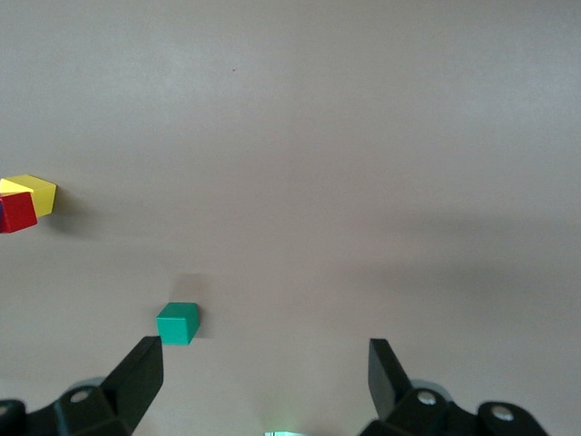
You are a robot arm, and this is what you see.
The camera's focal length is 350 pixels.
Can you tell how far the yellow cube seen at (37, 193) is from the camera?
The estimated depth of the yellow cube seen at (37, 193) from the camera is 51.5 cm.
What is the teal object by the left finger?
A cube-shaped block
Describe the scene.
A black gripper is positioned over a plain light grey surface. A teal block sits near its left finger, and yellow and red blocks are at the left edge, with a bit of dark blue beside the red one. A small piece of something bright and pale teal shows at the bottom edge between the fingers.
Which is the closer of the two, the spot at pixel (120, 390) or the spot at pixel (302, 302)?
Out of the spot at pixel (120, 390) and the spot at pixel (302, 302), closest to the camera is the spot at pixel (120, 390).
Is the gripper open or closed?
The gripper is open.
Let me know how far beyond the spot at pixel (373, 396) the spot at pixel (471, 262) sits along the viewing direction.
From the camera, the spot at pixel (471, 262) is more distant than the spot at pixel (373, 396) by 39.4 cm.
